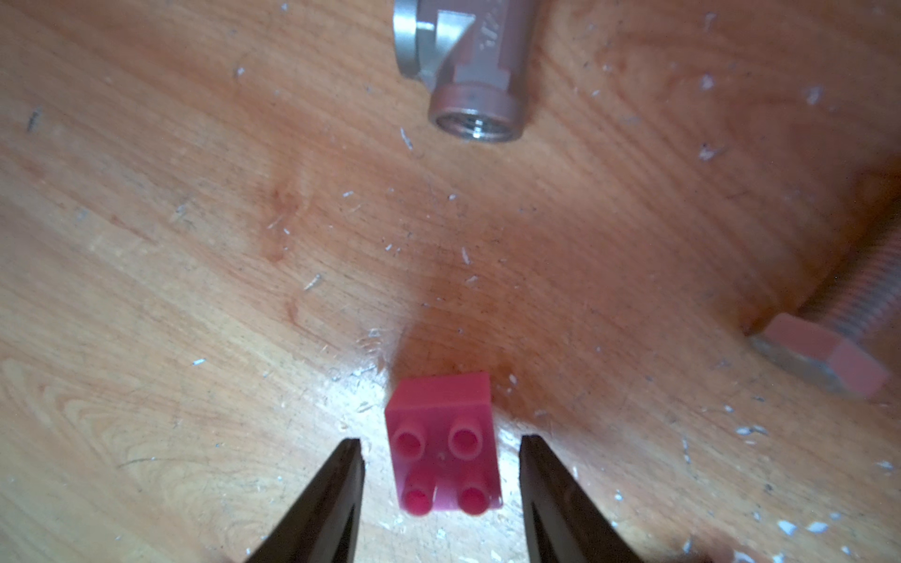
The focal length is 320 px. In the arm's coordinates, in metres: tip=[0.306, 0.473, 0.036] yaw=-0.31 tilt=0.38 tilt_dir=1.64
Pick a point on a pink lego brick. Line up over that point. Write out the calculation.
Pink lego brick: pixel (444, 448)
Going straight down, the gripper lands at: (443, 455)
Offset right in the image ≈ 0.001 m
Offset up in the image ≈ 0.007 m
Image right, in the arm's axes = (cos(yaw), sin(yaw)) = (cos(-0.31), sin(-0.31)) = (0.952, -0.305)
Image up, in the arm's axes = (-sin(yaw), cos(yaw)) = (0.305, 0.952)
Move = offset right × image right + offset up × image up = 0.001 × (0.952, -0.305) + 0.007 × (0.305, 0.952) = (0.003, 0.006) m
Target = tip + move = (0.306, 0.473) + (0.003, 0.006) = (0.309, 0.479) m
Distance to move = √(0.003² + 0.006²) = 0.007 m
Lined up to begin with (within 0.02 m)? 0.007 < 0.02, so yes
